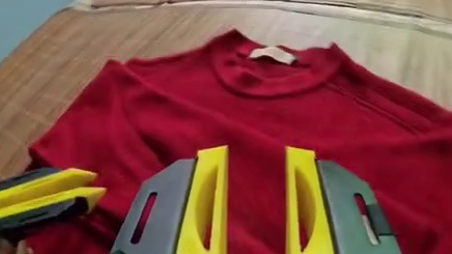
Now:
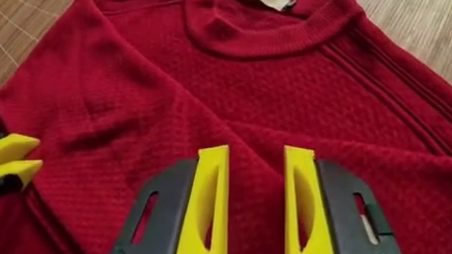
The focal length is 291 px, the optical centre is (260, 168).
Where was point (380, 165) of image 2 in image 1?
[386, 147]
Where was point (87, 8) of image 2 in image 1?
[120, 71]
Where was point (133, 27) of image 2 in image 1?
[169, 84]
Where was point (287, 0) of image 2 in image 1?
[292, 56]
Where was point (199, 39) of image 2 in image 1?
[233, 87]
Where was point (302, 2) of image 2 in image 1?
[303, 56]
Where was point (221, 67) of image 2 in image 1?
[255, 105]
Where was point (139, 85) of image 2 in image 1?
[192, 121]
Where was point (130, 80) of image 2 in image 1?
[182, 119]
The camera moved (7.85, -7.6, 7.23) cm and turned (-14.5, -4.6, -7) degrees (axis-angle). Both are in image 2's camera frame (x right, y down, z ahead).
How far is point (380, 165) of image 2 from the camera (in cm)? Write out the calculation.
In image 1: (386, 147)
Lens distortion: too large to triangulate
Depth ≈ 20.8 cm
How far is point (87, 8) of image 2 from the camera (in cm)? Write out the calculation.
In image 1: (120, 71)
Lens distortion: too large to triangulate
Depth ≈ 36.4 cm
